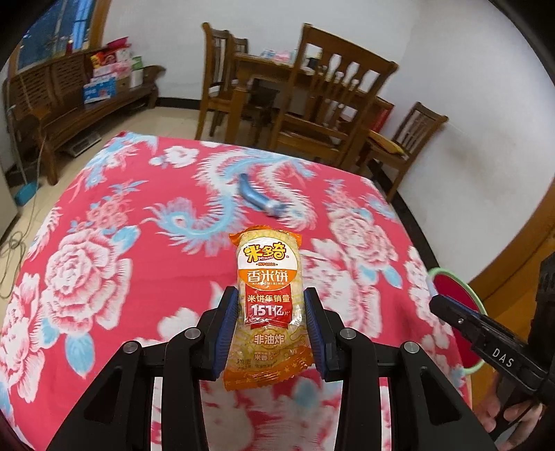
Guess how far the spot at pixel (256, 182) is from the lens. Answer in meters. ~0.311 meters
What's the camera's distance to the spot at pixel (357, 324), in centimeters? ~19.4 centimeters
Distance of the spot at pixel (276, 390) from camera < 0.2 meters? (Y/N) Y
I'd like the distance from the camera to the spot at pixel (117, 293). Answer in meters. ~0.146 meters
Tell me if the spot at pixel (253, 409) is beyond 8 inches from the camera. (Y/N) N
